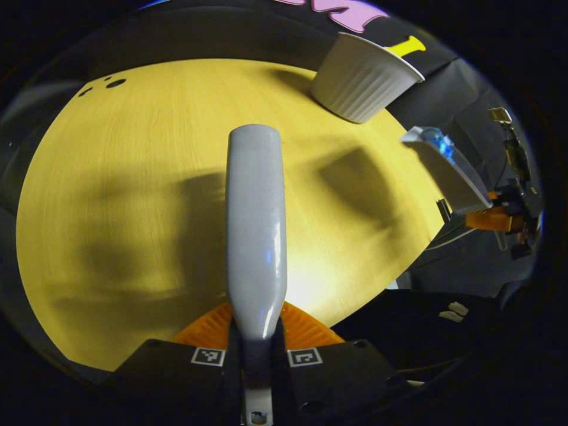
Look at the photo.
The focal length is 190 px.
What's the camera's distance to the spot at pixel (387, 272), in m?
I'd estimate 0.222 metres.
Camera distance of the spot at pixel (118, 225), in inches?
I'd estimate 5.0 inches.
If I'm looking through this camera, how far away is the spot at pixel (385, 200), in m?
It's about 0.272 metres away.
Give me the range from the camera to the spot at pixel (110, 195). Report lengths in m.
Around 0.131 metres.
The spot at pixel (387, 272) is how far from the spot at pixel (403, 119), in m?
About 0.690 metres, straight-line.
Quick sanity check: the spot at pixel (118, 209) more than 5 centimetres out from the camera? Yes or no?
yes
